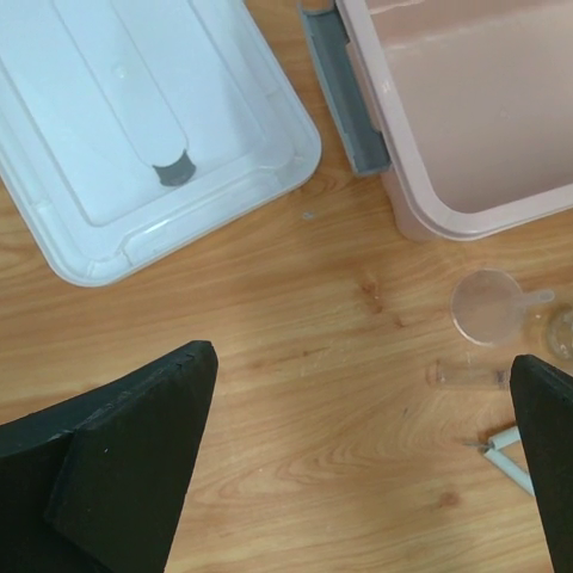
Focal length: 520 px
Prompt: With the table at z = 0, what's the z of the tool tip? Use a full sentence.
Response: To bring its tips level with the table, the hand must descend 252 millimeters.

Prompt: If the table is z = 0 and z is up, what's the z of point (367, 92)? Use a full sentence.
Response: Relative to the table, the height of point (367, 92) is 141 millimeters.

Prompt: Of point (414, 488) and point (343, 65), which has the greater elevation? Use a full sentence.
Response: Of point (414, 488) and point (343, 65), point (343, 65) is higher.

